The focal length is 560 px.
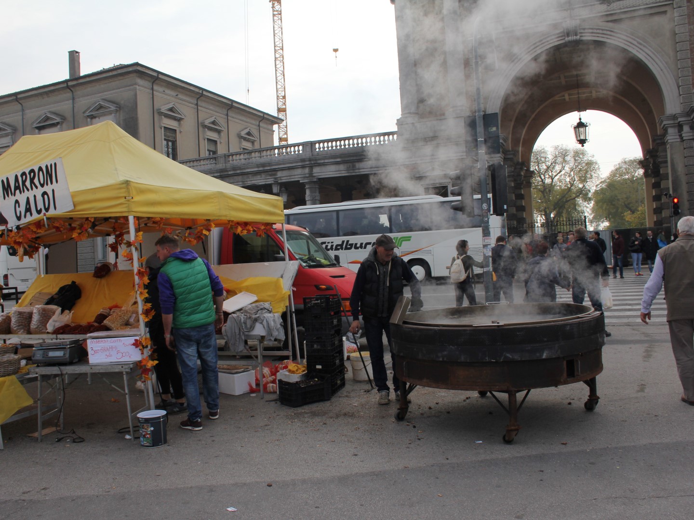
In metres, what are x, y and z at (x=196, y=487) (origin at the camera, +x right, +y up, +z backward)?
(-1.07, -1.63, -4.01)

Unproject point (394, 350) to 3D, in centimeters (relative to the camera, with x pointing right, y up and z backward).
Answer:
(45, -84, -528)

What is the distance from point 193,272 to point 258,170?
2780 centimetres

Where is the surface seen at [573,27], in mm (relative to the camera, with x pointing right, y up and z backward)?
(8848, 9098, -22171)

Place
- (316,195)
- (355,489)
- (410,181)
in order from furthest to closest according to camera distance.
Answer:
(316,195)
(410,181)
(355,489)

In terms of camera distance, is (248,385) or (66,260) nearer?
(248,385)

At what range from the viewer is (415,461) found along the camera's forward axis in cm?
435

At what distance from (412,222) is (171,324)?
591 inches

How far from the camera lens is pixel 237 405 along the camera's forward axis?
20.7 ft

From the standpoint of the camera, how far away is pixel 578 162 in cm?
6259

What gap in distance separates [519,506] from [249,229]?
512 cm

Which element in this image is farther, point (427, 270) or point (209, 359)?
point (427, 270)

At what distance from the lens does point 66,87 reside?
36906mm

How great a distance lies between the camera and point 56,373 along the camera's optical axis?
523 centimetres

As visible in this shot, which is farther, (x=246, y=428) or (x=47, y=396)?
(x=47, y=396)

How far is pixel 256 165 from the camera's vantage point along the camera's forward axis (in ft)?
107

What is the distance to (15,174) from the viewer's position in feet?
20.0

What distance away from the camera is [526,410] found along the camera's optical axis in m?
5.57

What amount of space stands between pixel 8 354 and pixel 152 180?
2.20m

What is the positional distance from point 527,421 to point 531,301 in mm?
4677

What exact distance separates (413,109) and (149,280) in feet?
65.6

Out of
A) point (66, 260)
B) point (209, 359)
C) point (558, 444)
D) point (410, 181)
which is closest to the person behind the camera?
point (558, 444)

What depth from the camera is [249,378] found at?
272 inches
